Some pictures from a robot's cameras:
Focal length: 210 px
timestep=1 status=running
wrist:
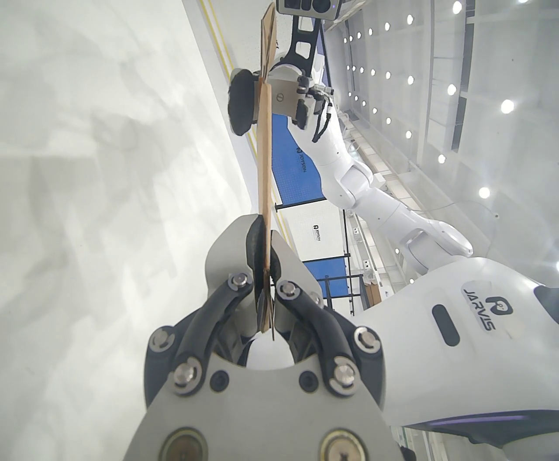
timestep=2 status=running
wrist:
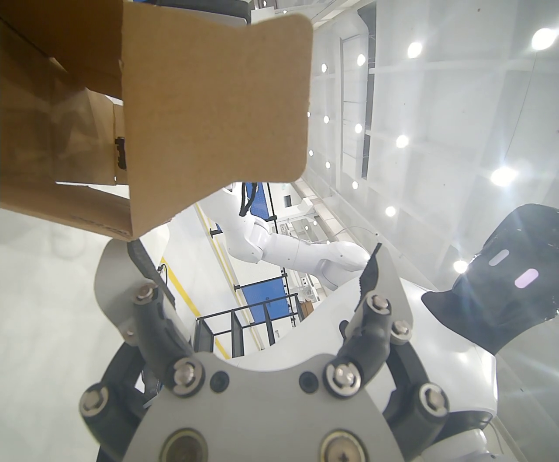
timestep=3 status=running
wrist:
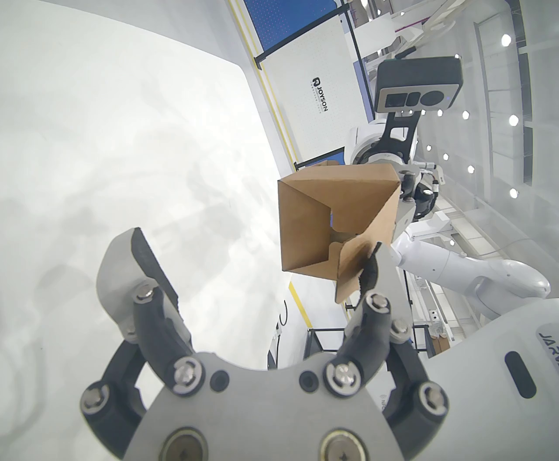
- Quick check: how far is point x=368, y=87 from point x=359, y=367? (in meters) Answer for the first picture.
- They're about 7.888 meters apart.
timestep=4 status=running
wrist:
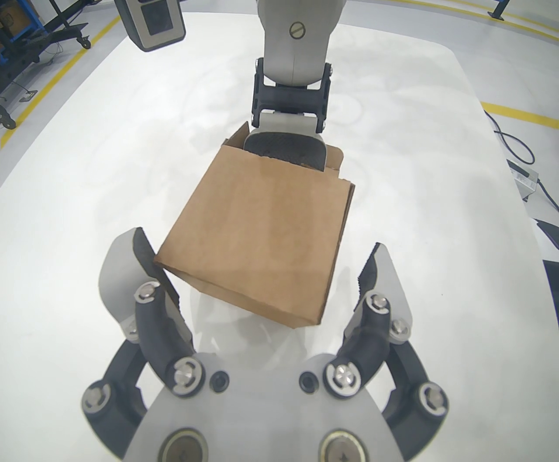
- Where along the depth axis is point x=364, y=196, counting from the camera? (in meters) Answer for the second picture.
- Roughly 5.001 meters.
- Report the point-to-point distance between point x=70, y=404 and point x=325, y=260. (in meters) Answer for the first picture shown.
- Looks like 4.026 meters.
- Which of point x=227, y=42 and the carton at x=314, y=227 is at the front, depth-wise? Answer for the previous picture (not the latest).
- It looks like the carton at x=314, y=227 is nearer.
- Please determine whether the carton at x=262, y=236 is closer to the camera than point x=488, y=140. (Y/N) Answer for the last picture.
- Y.
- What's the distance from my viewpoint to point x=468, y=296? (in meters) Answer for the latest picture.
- 0.172 meters.
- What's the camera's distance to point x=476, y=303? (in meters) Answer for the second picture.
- I'd say 0.339 meters.
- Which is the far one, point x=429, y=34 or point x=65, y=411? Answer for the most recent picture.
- That's point x=429, y=34.
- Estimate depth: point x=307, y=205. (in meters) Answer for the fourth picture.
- Its depth is about 0.107 meters.
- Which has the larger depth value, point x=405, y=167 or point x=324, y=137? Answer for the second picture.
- Point x=324, y=137 is the farther one.
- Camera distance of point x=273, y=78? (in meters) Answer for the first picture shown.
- Approximately 0.231 meters.
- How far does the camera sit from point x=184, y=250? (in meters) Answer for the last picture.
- I'd estimate 0.096 meters.
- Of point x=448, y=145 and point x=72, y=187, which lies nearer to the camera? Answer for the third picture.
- Closer: point x=72, y=187
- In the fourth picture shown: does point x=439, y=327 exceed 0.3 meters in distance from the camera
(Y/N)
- N.
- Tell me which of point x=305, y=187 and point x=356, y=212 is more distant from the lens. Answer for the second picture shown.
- I think point x=305, y=187.
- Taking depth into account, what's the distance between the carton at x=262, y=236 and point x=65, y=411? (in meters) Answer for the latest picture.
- About 0.196 meters.
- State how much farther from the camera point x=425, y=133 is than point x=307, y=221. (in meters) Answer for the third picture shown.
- Close to 5.404 meters.
